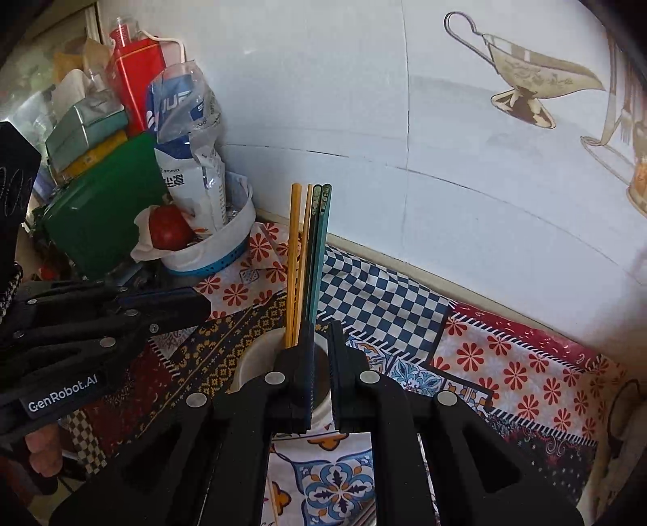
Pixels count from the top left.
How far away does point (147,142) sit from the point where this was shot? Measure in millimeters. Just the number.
327
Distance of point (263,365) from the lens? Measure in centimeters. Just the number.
21.1
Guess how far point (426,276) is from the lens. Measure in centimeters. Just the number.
28.7
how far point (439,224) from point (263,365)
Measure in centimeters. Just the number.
22.4
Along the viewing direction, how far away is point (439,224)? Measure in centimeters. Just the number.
23.7
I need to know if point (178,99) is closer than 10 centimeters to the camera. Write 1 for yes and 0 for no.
0
